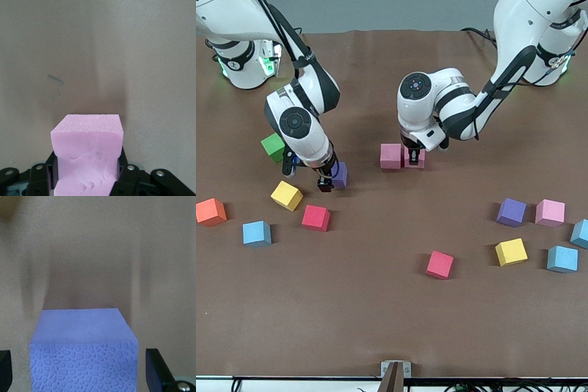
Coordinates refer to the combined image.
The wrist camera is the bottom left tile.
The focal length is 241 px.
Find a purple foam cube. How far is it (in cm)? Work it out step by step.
Position in the image: (83, 363)
Endpoints: (30, 361), (137, 361)
Apparent span = 137 - 30 = 107 px
True span ≈ 5.8 cm
Distance from the camera = focal length · true span / apparent span = 241 · 5.8 / 107 = 13.1 cm
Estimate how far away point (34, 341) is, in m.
0.13
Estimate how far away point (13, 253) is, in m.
0.18
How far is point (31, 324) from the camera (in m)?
0.19
